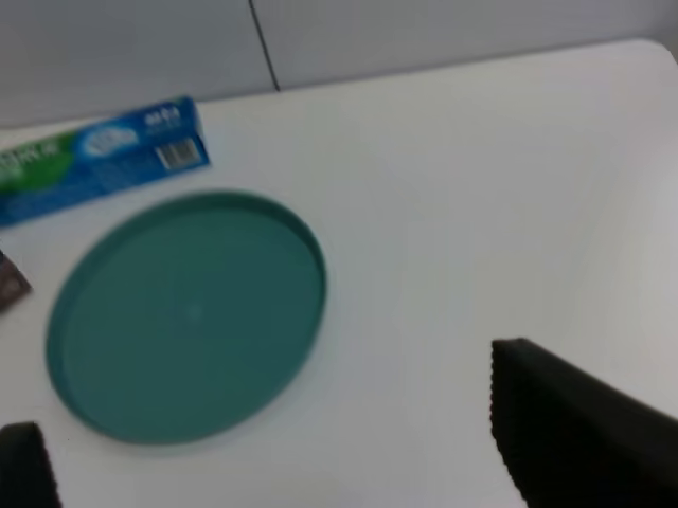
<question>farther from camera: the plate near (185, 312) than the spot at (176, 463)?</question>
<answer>Yes.</answer>
